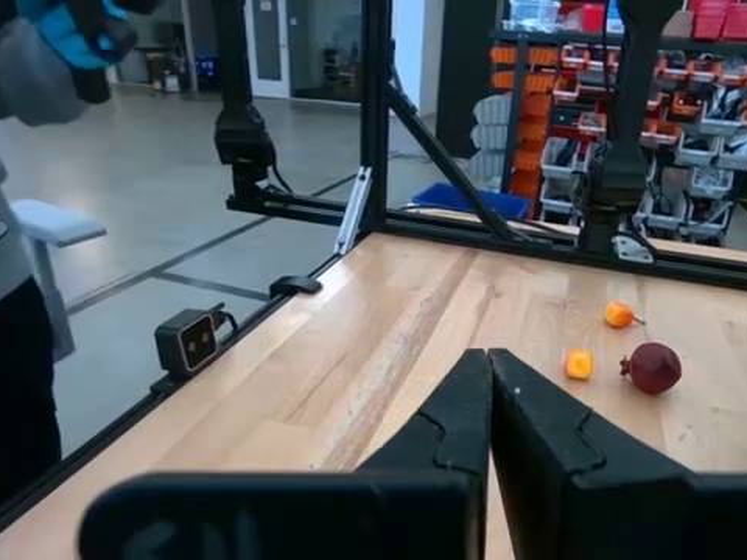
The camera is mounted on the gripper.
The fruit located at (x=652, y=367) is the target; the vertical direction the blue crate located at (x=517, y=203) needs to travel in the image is down.
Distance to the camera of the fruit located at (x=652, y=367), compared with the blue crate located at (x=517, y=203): closer.
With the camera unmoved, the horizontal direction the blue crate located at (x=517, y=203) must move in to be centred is left.
